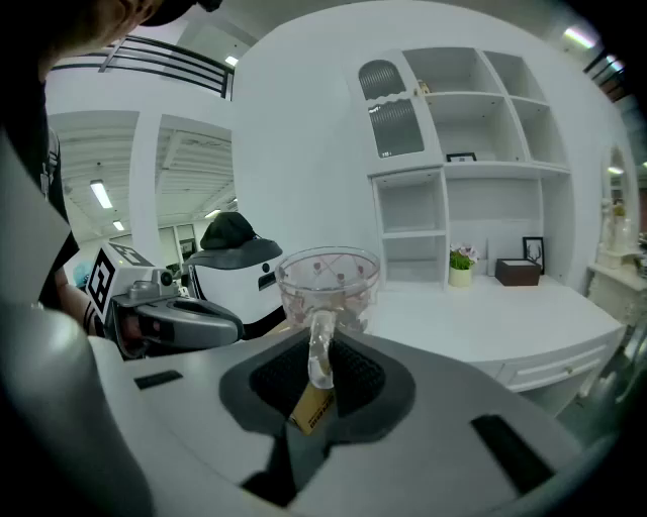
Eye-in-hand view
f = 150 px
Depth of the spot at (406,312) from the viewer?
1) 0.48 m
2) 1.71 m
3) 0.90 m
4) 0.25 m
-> 1
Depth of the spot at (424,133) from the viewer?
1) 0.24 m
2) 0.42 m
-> 2
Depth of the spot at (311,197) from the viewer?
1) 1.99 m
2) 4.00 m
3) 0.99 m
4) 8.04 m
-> 3
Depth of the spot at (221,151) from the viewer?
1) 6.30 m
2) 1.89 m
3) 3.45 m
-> 2
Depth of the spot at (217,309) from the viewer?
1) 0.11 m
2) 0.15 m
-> 2
